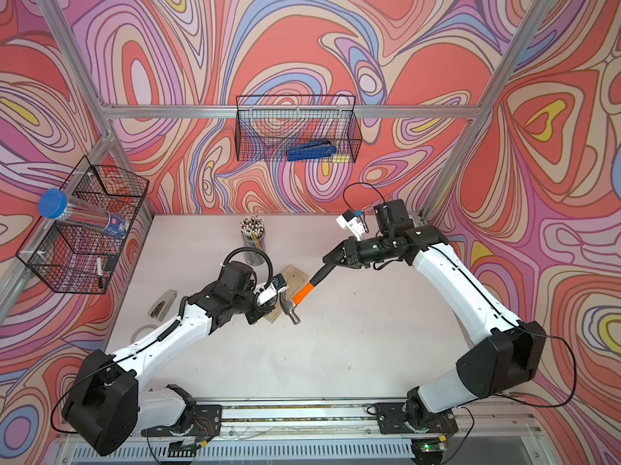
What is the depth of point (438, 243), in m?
0.549
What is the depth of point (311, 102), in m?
0.926
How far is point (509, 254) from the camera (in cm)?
81.5
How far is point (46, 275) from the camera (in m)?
0.641
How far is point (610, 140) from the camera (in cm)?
57.1
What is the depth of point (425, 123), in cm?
97.2
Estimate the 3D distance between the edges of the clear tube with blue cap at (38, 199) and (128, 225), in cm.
20.0
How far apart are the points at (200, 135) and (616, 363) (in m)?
1.186
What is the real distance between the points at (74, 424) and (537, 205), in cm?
107.3
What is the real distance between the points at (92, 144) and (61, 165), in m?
0.168
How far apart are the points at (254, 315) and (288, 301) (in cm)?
10.9
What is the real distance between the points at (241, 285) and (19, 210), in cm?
51.5
